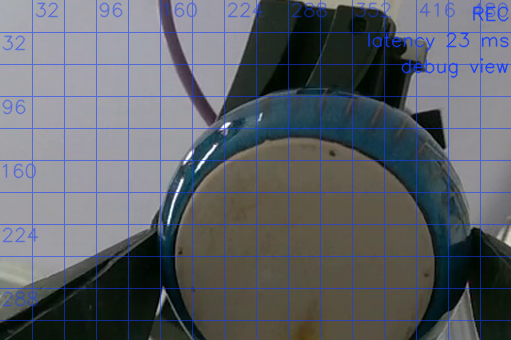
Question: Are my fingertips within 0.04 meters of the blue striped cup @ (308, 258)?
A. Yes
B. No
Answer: A.

